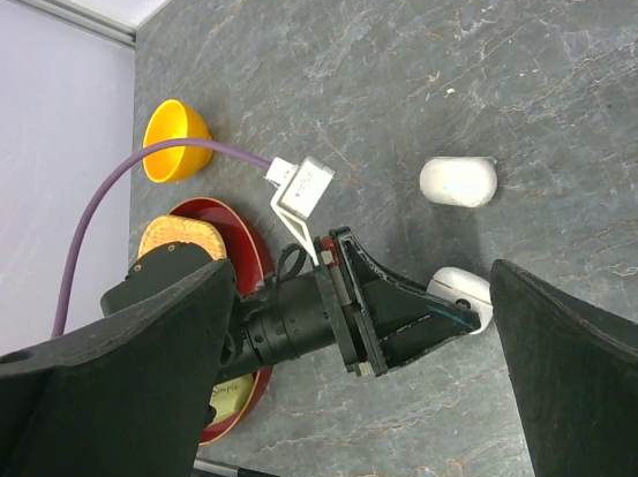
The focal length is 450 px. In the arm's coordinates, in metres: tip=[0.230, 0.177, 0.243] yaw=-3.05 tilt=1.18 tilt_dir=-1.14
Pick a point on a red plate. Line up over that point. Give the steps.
Red plate: pixel (247, 250)
Where the gripper would land: (562, 282)
Gap right in the picture ~ -0.355 m
Gap up in the picture ~ 0.047 m
Picture right, in the arm's axes = (cos(yaw), sin(yaw)) = (cos(-3.05), sin(-3.05)) = (-0.996, -0.091)
Picture up, in the arm's axes = (-sin(yaw), cos(yaw)) = (0.091, -0.996)
Move = gap right * picture right + gap up * picture up = -0.355 * (-0.996, -0.091) + 0.047 * (0.091, -0.996) = (0.358, -0.015) m
New position = tip + move = (0.230, 0.177) + (0.358, -0.015) = (0.588, 0.162) m
Length of the move = sqrt(0.358**2 + (-0.015)**2) = 0.358 m
Lined up already (within 0.02 m)? 0.358 >= 0.02, so no
